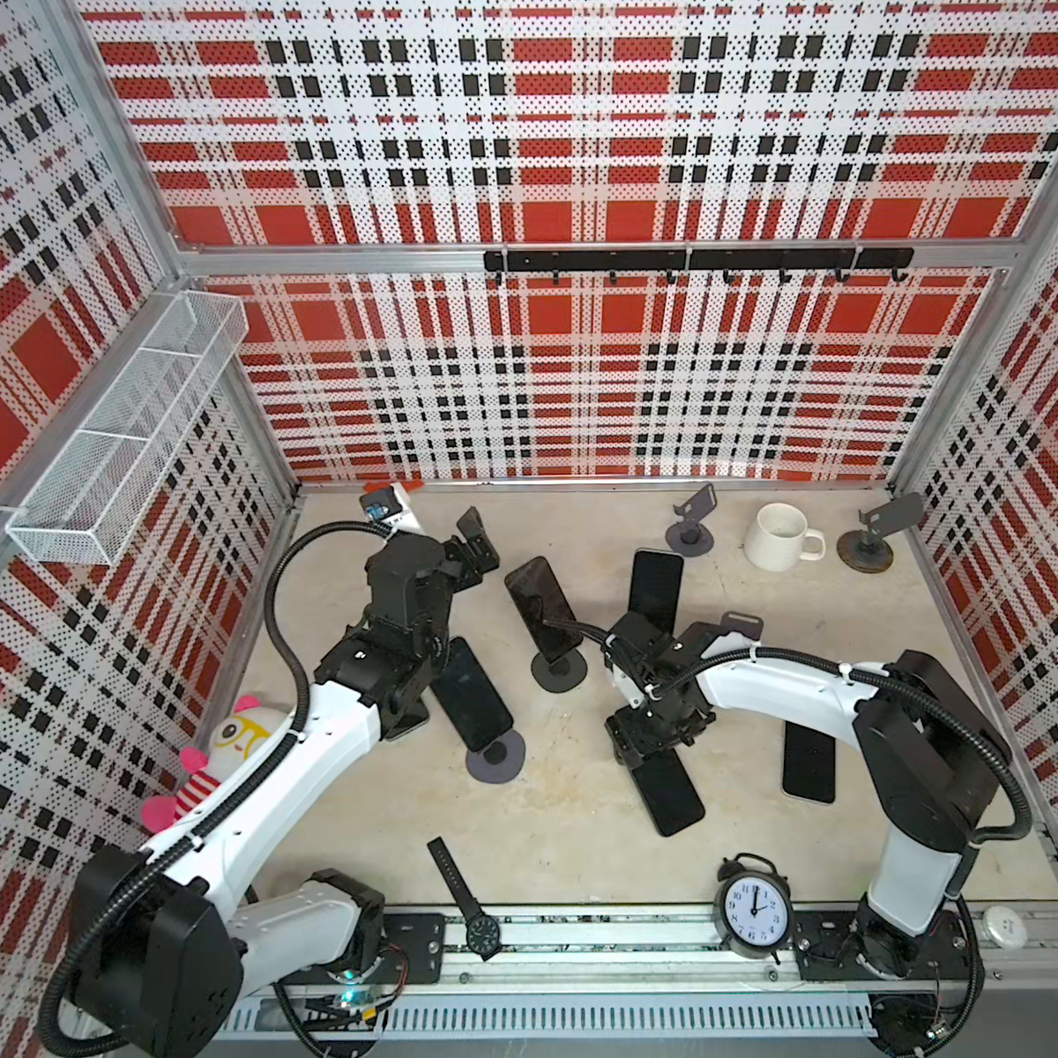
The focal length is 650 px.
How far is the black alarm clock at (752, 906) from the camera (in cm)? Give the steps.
True size ≈ 9.2 cm
Edges: (713, 899), (790, 913)
Size in the image = √((790 - 713)² + (913 - 899)²) = 78 px
Depth = focal length × true size / size in the image = 650 × 9.2 / 78 = 76.7 cm
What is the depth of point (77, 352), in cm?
74.7
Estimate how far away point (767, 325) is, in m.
1.030
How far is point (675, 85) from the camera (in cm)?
76.5
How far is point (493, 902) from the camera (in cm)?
77.3
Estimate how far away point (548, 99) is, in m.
0.778
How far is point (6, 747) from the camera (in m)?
0.651
